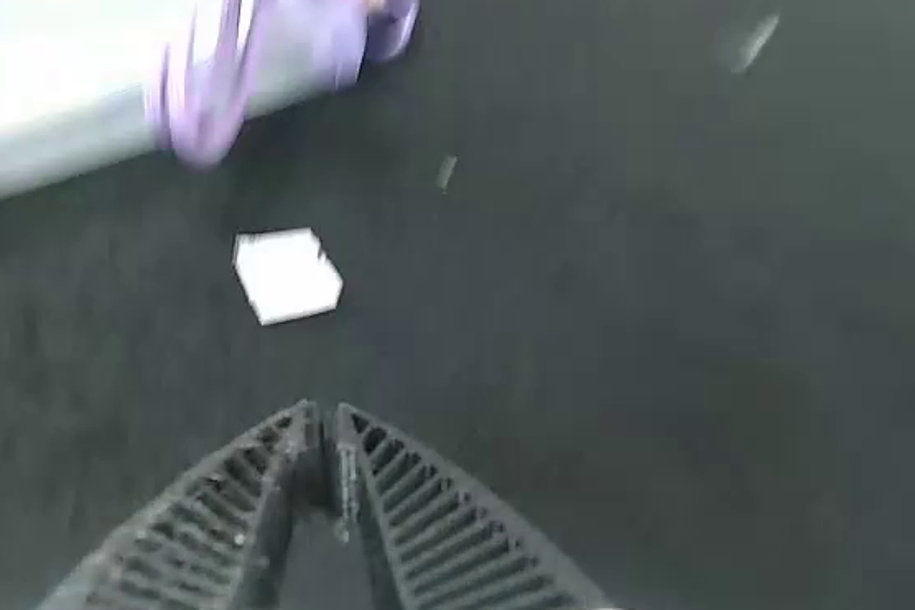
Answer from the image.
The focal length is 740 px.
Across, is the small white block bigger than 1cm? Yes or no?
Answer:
yes
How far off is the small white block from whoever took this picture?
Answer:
21.5cm
